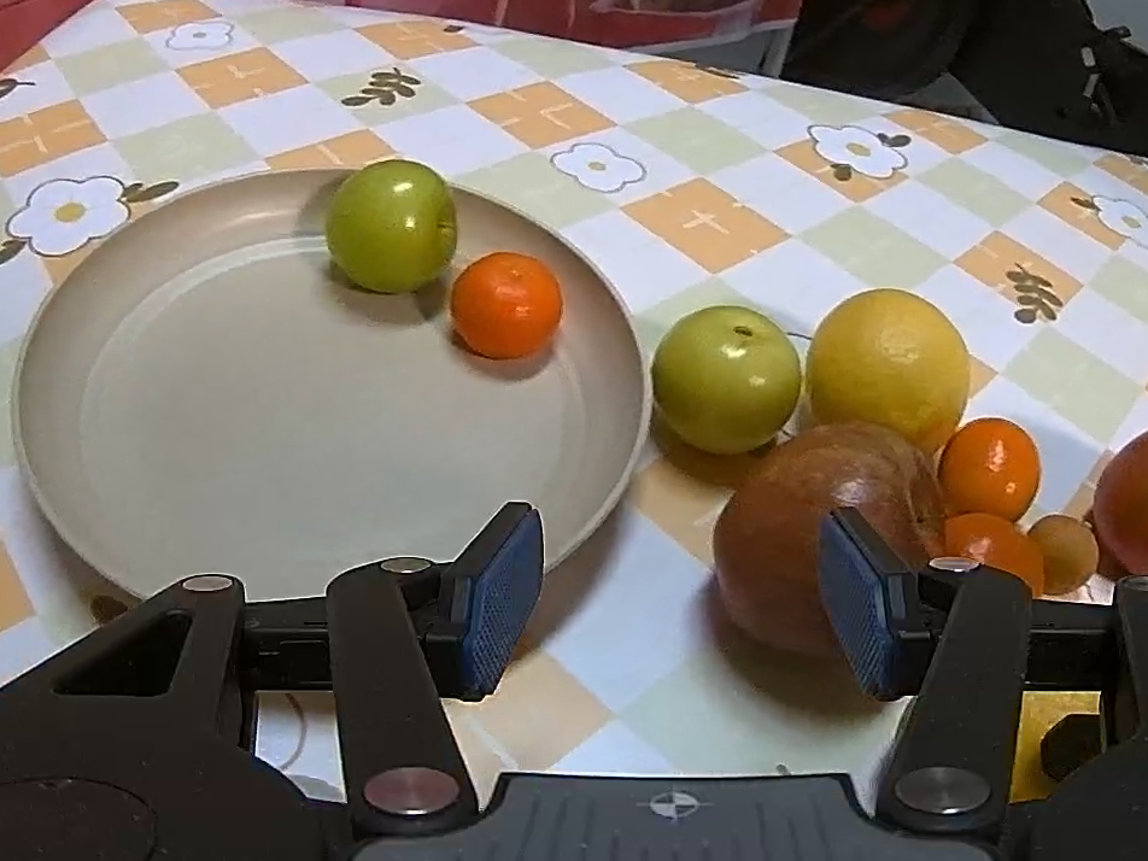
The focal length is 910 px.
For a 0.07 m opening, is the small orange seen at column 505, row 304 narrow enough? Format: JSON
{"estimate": true}
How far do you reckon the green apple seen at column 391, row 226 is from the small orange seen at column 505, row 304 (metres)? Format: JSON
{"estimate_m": 0.047}
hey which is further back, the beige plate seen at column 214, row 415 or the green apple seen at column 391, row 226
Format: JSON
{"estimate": "green apple"}
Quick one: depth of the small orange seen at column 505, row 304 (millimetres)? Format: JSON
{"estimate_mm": 286}
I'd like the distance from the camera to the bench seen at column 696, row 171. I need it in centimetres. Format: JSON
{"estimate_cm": 42.9}
